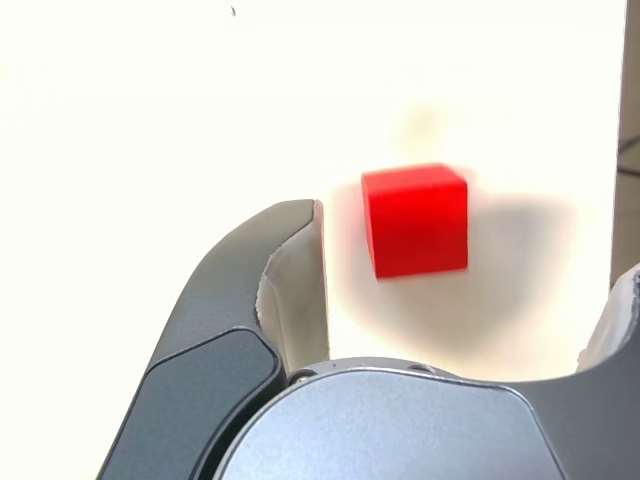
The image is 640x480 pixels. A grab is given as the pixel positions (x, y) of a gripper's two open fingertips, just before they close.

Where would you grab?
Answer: [[343, 220], [473, 206]]

